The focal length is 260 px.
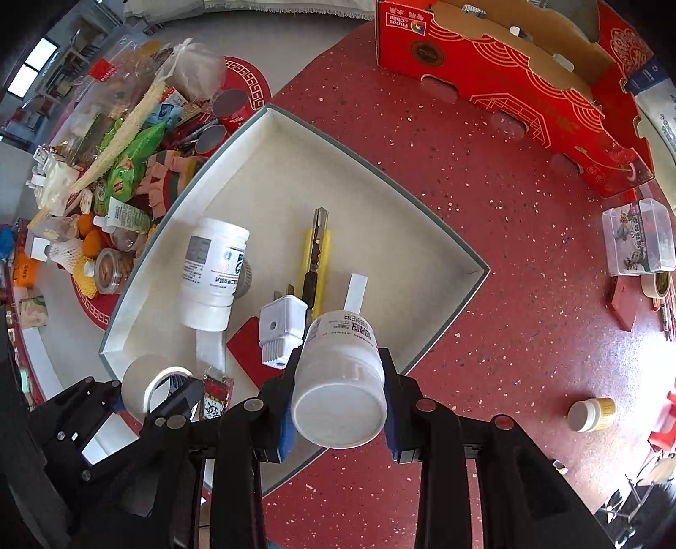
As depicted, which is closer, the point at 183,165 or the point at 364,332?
the point at 364,332

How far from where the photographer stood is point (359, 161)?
15.9cm

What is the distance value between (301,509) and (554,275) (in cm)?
32.5

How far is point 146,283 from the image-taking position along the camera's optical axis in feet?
0.630

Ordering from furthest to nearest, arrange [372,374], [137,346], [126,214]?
[126,214] > [137,346] > [372,374]

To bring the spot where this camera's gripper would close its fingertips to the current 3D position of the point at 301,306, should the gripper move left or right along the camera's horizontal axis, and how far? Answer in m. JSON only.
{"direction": "left", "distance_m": 0.026}

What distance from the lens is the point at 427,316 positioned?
0.587 feet

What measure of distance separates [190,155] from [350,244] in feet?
1.420

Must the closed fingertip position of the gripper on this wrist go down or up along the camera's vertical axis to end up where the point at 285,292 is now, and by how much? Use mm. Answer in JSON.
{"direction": "up", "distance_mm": 34}

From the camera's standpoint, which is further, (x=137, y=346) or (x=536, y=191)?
(x=137, y=346)

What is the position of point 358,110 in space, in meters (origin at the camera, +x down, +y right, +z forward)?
(-0.159, 0.016, 0.194)

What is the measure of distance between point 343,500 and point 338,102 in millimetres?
372

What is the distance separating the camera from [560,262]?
0.567 ft

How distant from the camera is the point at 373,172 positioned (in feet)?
0.519

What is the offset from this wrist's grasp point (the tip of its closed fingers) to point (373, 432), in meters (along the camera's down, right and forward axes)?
(0.014, 0.010, -0.049)

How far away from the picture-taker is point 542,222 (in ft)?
0.575

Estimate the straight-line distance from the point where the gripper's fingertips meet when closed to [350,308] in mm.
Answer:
40

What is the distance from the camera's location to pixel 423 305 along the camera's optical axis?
0.590 ft

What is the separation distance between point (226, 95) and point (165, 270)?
0.352m

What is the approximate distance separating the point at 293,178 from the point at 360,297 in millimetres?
110

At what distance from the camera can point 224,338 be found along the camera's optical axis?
0.621 feet

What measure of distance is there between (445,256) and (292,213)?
118 mm

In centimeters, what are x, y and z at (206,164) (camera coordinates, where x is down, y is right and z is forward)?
(-9.7, -10.4, 16.7)

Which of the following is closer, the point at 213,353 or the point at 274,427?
the point at 274,427

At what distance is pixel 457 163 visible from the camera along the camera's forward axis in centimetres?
18.5

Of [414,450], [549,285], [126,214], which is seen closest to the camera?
[414,450]

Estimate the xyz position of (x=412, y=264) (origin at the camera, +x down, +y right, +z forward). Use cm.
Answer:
(-1.7, 5.1, 18.1)
